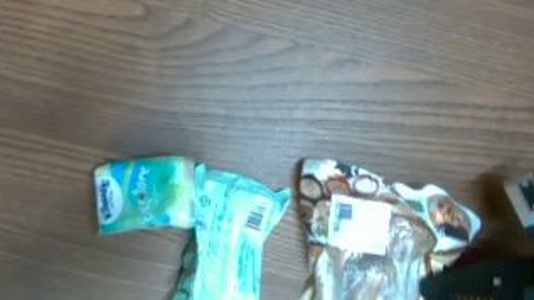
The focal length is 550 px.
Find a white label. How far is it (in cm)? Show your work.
Position in the image: (361, 218)
Edge pixels: (331, 221), (388, 228)
Span in pixels = sqrt((388 - 331)^2 + (228 - 221)^2) = 57 px
True span: about 4.6 cm
Distance from the camera = focal length * true span / span in pixels = 550 * 4.6 / 57 = 44.4 cm
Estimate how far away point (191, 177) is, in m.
0.422
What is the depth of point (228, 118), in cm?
45.4
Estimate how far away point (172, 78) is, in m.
0.451
